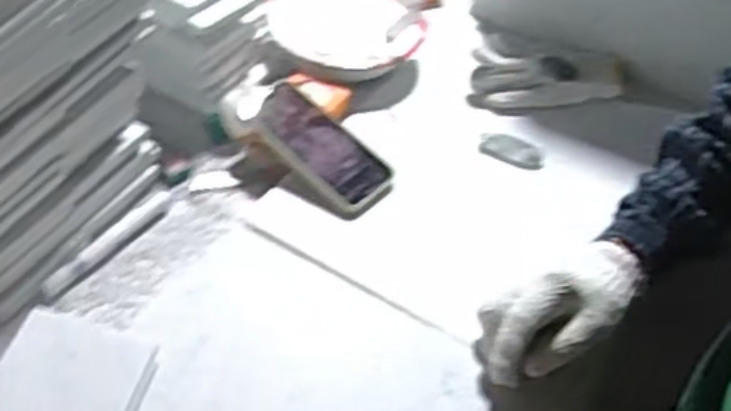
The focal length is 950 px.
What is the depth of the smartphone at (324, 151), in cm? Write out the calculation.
Edge pixels: (261, 106), (377, 203)
Actual size parallel to the image plane: about 14.0 cm
Size in pixels = sqrt((377 - 261)^2 + (203 - 106)^2) = 151 px
Distance = focal length * actual size / size in pixels = 950 * 14.0 / 151 = 88.1 cm
